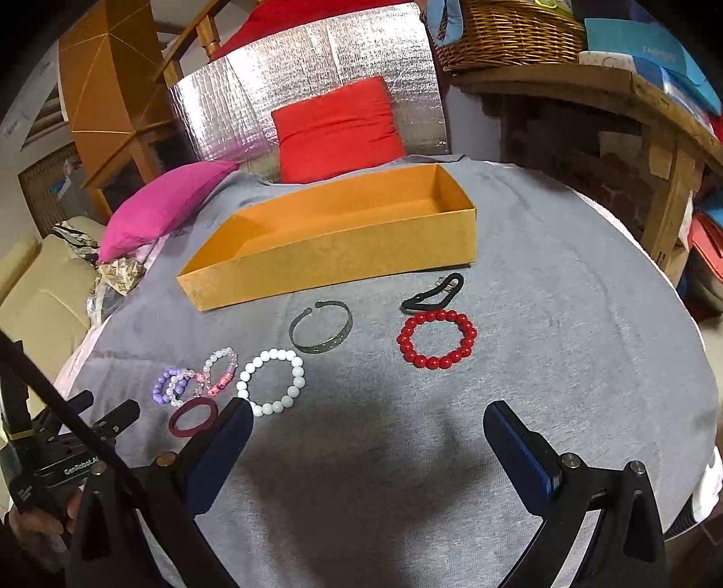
Report the depth value at point x=301, y=479. 6.4 inches from the camera.
How far into the scene is point x=293, y=485, counting from the camera? It's 6.3 inches away.
What distance separates point x=433, y=228 from point x=293, y=485? The distance is about 9.5 inches.
Measure the straight-line distance from point x=192, y=175 to point x=307, y=373. I get 27.1 inches.
Find the distance between point x=341, y=513 and the camera. The depth is 5.6 inches.
Please tell me the depth of point x=307, y=373 as seen from the camera. 8.9 inches, roughly.
What is the distance between the camera and point x=192, y=175? Around 22.3 inches.
For this image, determine the depth of point x=517, y=173. The camera is 17.5 inches from point x=517, y=173.
